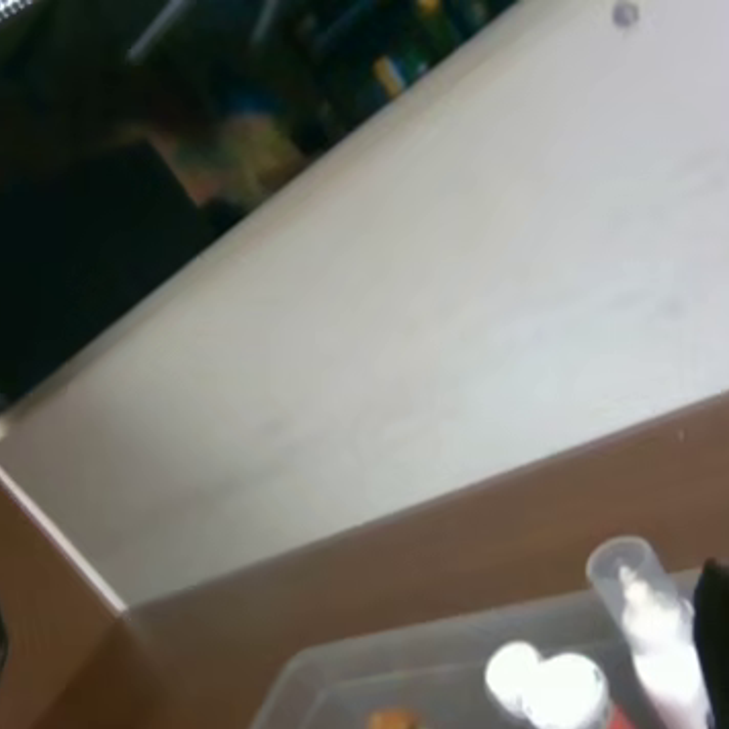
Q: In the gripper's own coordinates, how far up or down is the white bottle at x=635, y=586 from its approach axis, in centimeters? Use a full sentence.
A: The TCP, moving up or down in the tool frame to center on the white bottle at x=635, y=586, needs to go 13.5cm down.
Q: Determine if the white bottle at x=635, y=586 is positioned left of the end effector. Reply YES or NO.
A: NO
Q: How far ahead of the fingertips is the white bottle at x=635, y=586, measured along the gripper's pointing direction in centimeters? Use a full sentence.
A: Projected onto the approach axis, the distance from the fingertips to the white bottle at x=635, y=586 comes to 15.1cm.
